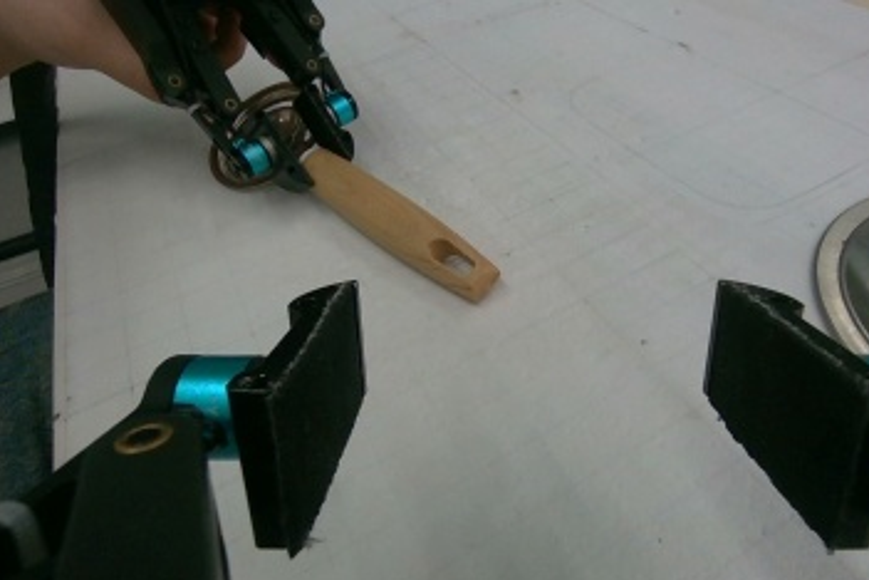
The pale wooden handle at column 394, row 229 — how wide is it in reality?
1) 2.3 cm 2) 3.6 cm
1
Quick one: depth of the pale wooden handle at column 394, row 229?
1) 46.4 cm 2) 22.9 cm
2
